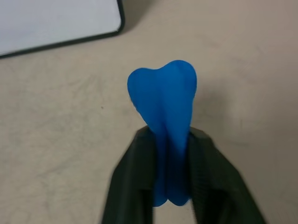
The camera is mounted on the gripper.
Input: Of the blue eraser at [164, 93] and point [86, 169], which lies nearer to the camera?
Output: The blue eraser at [164, 93].
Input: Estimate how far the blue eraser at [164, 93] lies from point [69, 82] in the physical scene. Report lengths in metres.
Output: Roughly 0.116 m.
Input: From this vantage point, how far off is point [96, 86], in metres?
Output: 0.169 m or so.
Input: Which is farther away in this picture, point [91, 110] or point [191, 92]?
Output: Point [91, 110] is the more distant one.
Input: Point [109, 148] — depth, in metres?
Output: Somewhere near 0.150 m.
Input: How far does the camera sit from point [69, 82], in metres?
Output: The depth is 0.170 m.
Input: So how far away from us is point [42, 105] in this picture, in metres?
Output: I'd estimate 0.163 m.
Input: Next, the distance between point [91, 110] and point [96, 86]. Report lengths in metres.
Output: Around 0.024 m.
